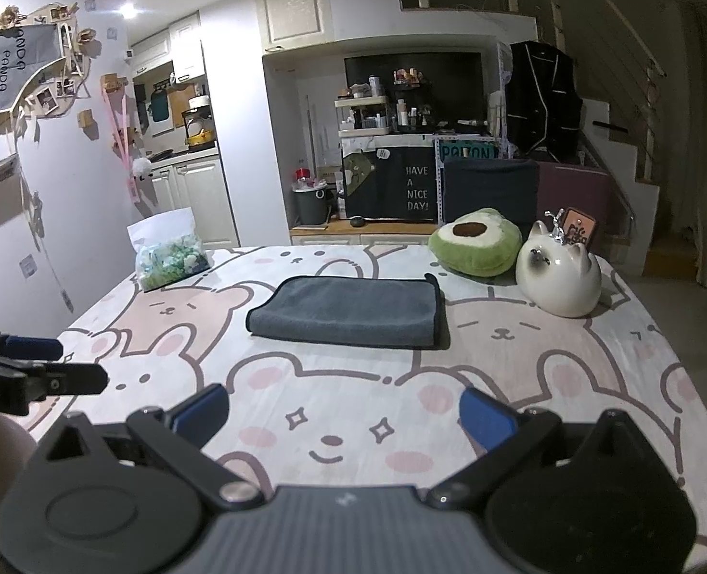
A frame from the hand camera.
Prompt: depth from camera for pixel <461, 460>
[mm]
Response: 325

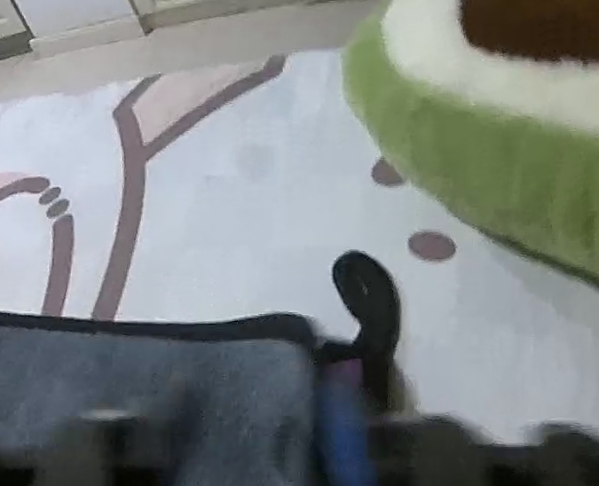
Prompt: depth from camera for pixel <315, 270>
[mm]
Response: 244

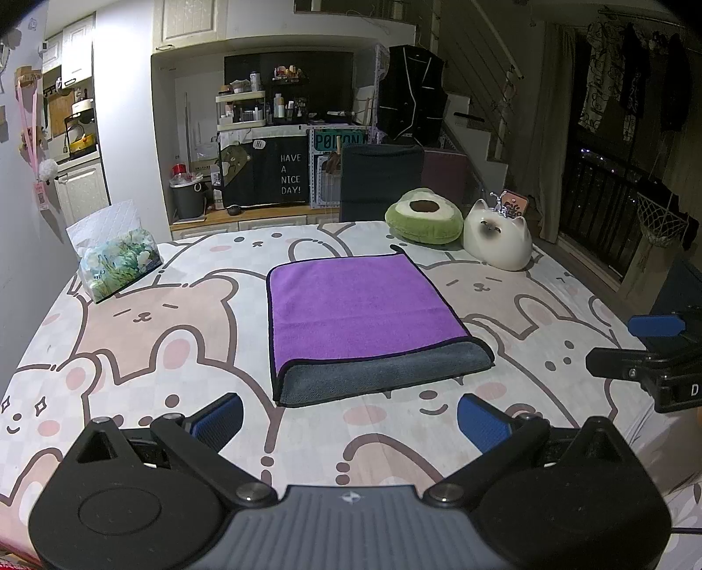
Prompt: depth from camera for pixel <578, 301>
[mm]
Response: 575

